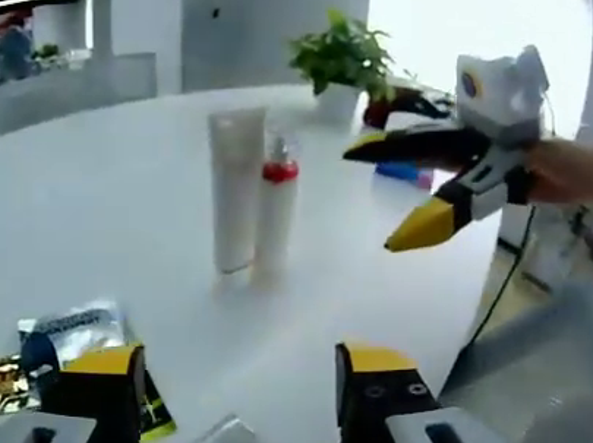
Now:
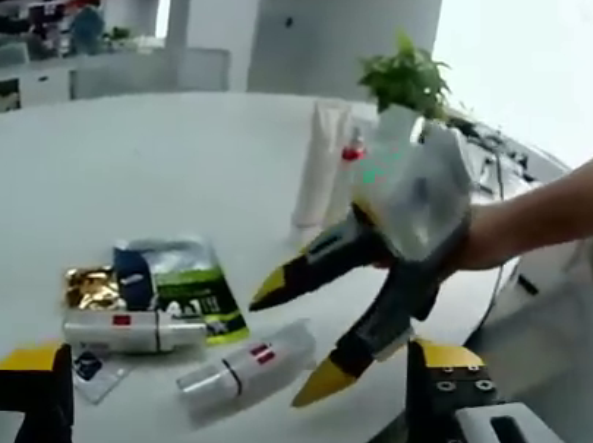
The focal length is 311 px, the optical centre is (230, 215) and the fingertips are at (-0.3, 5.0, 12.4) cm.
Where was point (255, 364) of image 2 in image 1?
out of view
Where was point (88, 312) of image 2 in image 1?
[2, 416]
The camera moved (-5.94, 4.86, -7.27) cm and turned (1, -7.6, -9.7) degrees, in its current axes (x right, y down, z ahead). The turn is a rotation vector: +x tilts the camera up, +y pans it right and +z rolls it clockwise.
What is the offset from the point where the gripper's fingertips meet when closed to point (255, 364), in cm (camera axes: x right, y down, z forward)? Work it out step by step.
Match in image 1: out of view, so can't triangulate
Estimated depth ≈ 21.6 cm
Right of the camera ≈ 1.9 cm
Down from the camera ≈ 11.4 cm
From the fingertips = (right, down, depth) − fingertips = (1.9, 11.4, 21.6) − (-0.3, 5.0, 12.4) = (2.2, 6.4, 9.2) cm
Is that point where the fingertips would close? no
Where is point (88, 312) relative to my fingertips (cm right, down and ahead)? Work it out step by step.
Match in image 1: (2, 416)
Lens distortion: too large to triangulate
Estimated depth ≈ 23.0 cm
Right of the camera ≈ -11.8 cm
Down from the camera ≈ 8.1 cm
From the fingertips = (right, down, depth) − fingertips = (-11.8, 8.1, 23.0) − (-0.3, 5.0, 12.4) = (-11.5, 3.1, 10.6) cm
Is that point where the fingertips would close? no
